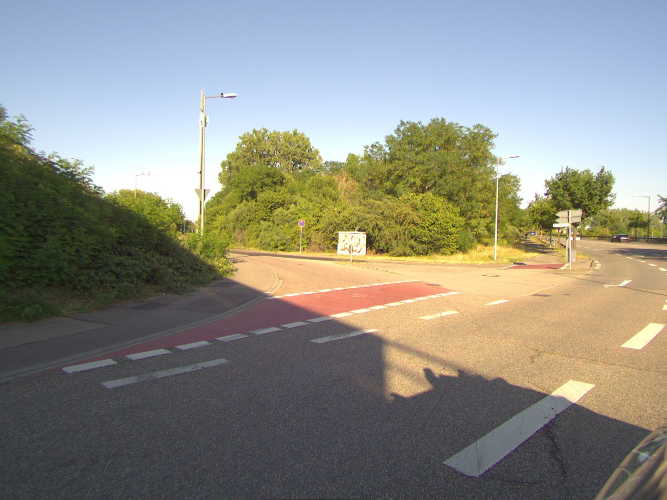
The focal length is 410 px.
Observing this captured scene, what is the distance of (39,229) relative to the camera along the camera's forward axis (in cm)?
835

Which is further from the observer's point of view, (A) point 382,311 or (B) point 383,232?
(B) point 383,232

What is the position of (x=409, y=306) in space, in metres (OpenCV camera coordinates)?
(1.78, 1.27, 9.77)

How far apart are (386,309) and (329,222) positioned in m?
30.6

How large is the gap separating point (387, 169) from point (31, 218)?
146 ft

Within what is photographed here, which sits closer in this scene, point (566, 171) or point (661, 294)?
point (661, 294)

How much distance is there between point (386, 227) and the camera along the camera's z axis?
3689 centimetres

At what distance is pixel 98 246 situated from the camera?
375 inches

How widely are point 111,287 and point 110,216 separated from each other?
4068 millimetres

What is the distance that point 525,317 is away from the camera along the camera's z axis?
29.0 feet

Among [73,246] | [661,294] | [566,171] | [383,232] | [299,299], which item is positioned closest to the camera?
[73,246]

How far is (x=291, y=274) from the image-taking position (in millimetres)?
16205

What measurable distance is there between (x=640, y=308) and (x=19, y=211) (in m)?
14.2

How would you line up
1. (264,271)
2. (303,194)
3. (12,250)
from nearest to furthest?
1. (12,250)
2. (264,271)
3. (303,194)

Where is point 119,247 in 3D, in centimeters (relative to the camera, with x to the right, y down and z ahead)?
(-573, -6, 1082)

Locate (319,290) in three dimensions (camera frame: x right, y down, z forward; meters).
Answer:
(-0.43, 1.15, 12.32)

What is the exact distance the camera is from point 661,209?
2945 inches

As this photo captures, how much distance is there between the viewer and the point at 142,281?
9.79 m

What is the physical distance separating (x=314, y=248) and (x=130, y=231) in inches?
1161

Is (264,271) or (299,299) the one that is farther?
(264,271)

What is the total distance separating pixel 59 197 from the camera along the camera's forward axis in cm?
954

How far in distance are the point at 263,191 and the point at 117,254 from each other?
3868 cm

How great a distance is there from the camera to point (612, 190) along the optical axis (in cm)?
3675
